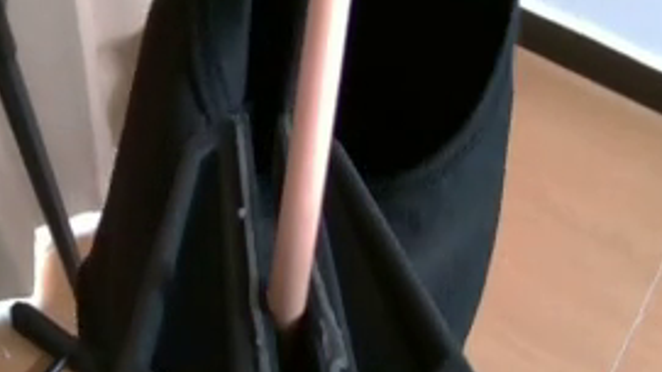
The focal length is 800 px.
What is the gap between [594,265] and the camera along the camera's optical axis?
1359 mm

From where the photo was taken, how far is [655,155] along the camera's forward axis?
1499mm

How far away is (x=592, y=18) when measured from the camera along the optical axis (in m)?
1.565

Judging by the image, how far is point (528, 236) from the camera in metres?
1.381

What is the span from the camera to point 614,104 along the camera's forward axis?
156.4 centimetres

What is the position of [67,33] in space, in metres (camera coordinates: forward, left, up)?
(0.923, 0.319, 0.185)

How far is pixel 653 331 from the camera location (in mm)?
1297

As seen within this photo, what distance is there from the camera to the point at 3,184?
945 millimetres

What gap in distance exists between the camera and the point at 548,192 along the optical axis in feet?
4.717

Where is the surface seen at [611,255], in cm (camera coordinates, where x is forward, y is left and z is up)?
(137.1, -44.2, -11.2)

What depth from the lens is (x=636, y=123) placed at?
5.048 feet
